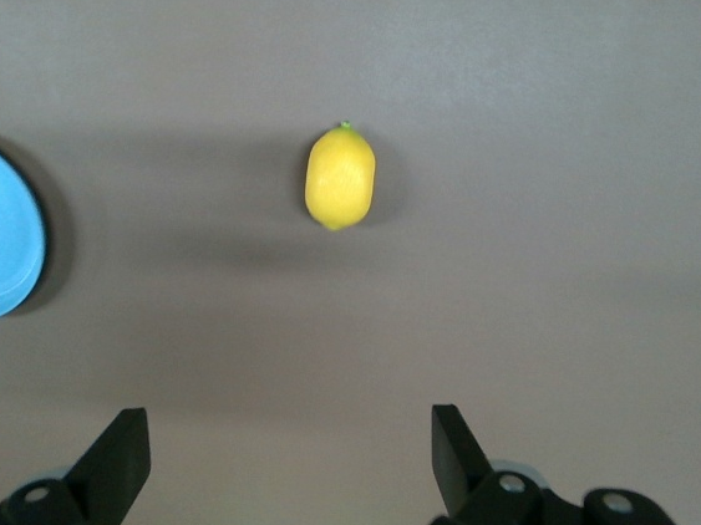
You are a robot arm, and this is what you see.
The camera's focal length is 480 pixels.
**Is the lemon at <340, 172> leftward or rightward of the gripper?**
right

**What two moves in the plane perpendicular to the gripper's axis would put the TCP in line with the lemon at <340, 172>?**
right by 2.7 centimetres; up by 8.5 centimetres

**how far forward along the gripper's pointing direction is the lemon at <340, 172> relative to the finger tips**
23.4 centimetres

